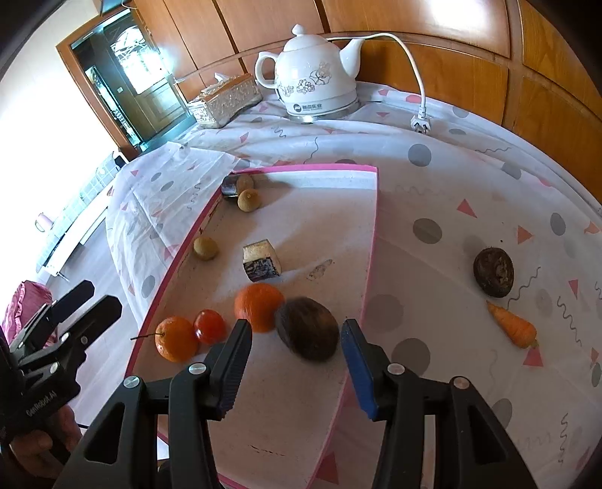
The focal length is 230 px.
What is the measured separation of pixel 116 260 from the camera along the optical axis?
0.35 metres

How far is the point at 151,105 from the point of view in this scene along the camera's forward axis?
8.745ft

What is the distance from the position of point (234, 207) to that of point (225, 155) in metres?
0.15

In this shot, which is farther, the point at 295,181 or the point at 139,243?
the point at 139,243

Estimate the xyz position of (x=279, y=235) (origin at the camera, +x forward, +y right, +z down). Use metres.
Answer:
(0.232, -0.016, -0.027)

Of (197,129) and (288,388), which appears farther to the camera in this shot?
(197,129)

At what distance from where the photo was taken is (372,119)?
32.5 centimetres

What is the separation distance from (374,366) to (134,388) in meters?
0.09

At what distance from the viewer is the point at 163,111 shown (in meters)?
2.88

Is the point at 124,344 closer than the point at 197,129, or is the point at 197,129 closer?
the point at 197,129

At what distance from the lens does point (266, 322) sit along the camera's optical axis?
16.2 cm

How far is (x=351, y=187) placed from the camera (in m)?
0.24

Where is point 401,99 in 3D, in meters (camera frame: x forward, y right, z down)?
(0.318, 0.196, -0.302)

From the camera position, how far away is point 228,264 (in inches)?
9.03

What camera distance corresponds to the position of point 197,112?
0.48 m

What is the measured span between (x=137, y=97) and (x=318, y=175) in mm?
4275

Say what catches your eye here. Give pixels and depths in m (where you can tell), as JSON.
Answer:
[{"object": "pink tray", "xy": [371, 241]}, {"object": "orange", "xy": [259, 307], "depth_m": 0.160}, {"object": "dark brown fruit", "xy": [307, 328], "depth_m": 0.145}]

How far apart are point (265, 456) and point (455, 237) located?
248mm
